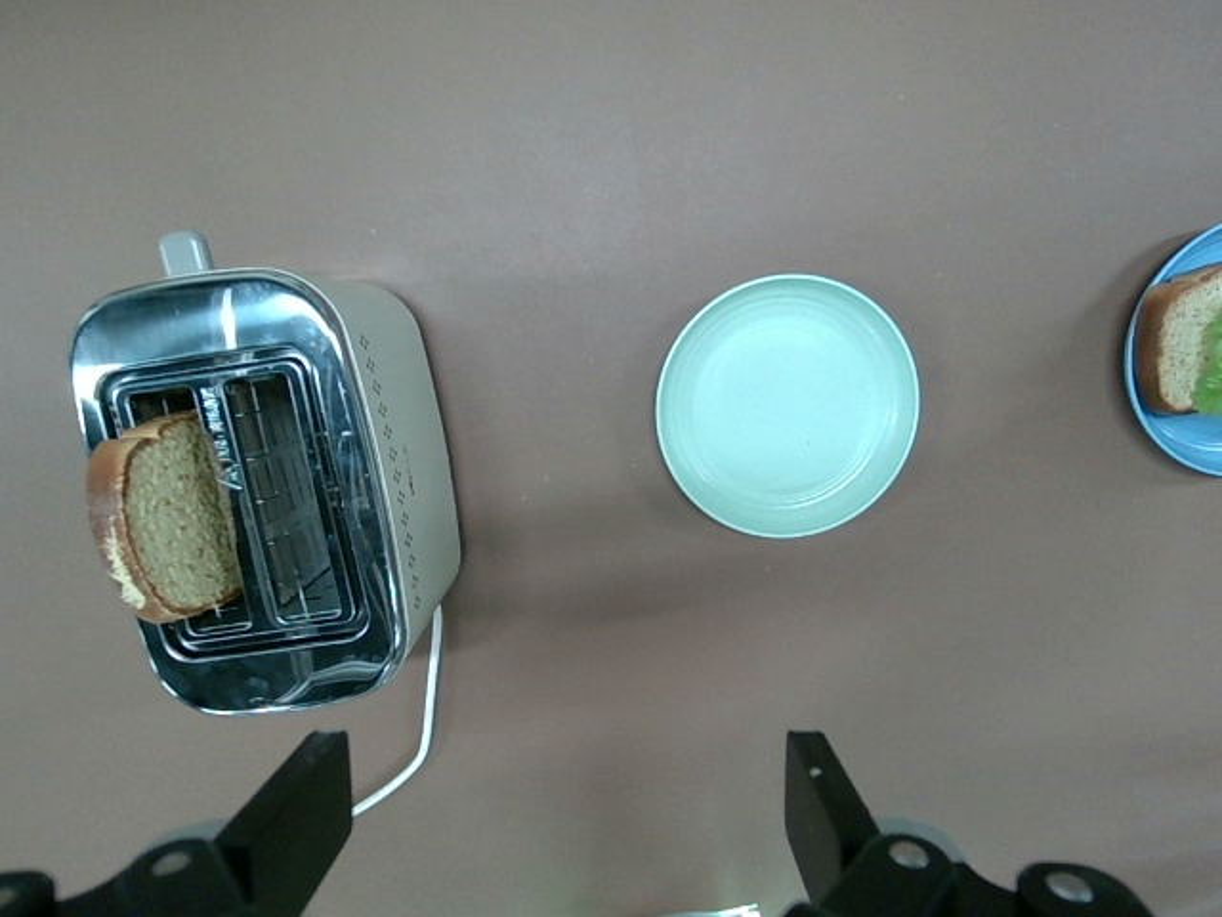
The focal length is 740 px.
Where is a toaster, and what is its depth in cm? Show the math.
Position in the image: (363, 438)
Edge pixels: (225, 270), (325, 703)
Size in pixels = sqrt((325 - 225)**2 + (703 - 270)**2) = 444 px
Actual size ~ 24.6 cm
Distance = focal length * actual size / size in pixels = 740 * 24.6 / 444 = 41.0 cm
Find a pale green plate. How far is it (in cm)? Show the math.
Position in the image: (787, 402)
Edge pixels: (655, 405), (919, 405)
Size in pixels = 919 - 655 = 264 px
Actual size ~ 19.9 cm
Distance = focal length * actual size / size in pixels = 740 * 19.9 / 264 = 55.8 cm
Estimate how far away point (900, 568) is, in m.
0.603
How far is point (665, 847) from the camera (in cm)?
65.1
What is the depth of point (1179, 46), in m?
0.530
